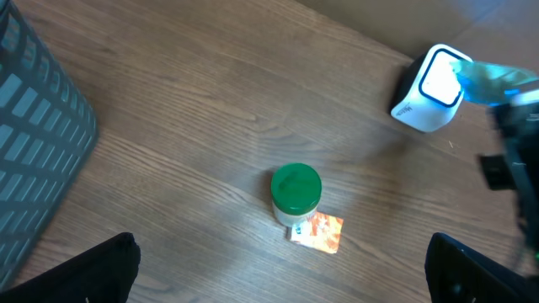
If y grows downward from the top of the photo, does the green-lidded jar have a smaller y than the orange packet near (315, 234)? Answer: Yes
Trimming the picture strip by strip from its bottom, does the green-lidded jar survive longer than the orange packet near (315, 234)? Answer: Yes
